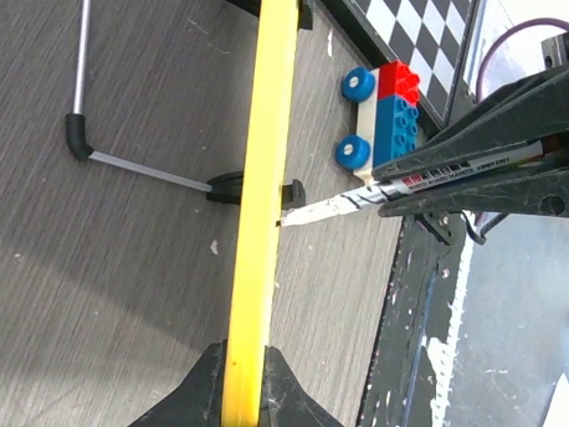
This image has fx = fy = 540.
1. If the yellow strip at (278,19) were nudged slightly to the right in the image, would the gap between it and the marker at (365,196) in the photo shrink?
yes
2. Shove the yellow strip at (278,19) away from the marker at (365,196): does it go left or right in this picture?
left
